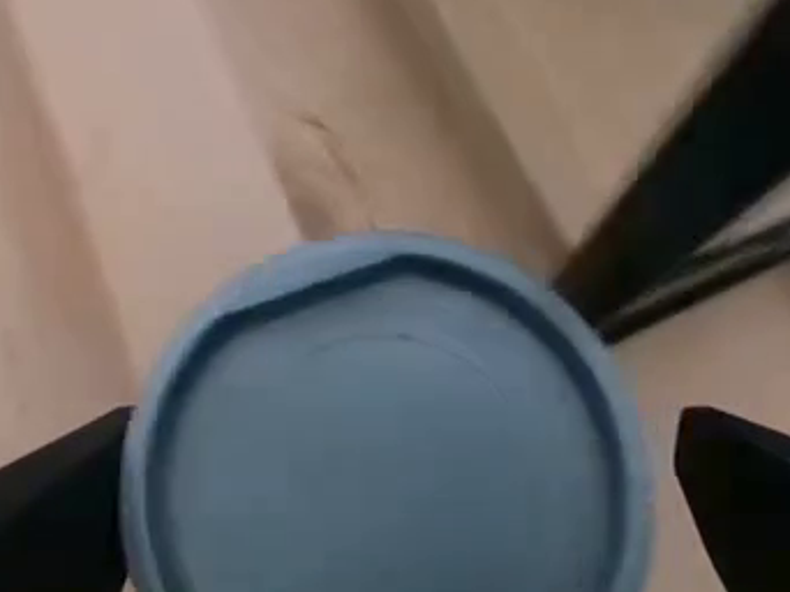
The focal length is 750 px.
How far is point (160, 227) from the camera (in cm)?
16.4
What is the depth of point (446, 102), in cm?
16.7
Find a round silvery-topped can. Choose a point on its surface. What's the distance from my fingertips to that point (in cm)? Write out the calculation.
Where the fingertips would meet: pixel (429, 434), depth ≈ 10.9 cm
Round silvery-topped can: pixel (389, 519), depth ≈ 9.2 cm
Ahead = object depth - fingertip depth = 9.2 - 10.9 = -1.7 cm
Right of the fingertips ≈ -0.7 cm
Down from the fingertips ≈ 0.8 cm
Distance = √(ahead² + right² + down²) = √((-1.7)² + (-0.7)² + 0.8²) = 2.0 cm
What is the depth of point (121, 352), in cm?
15.7
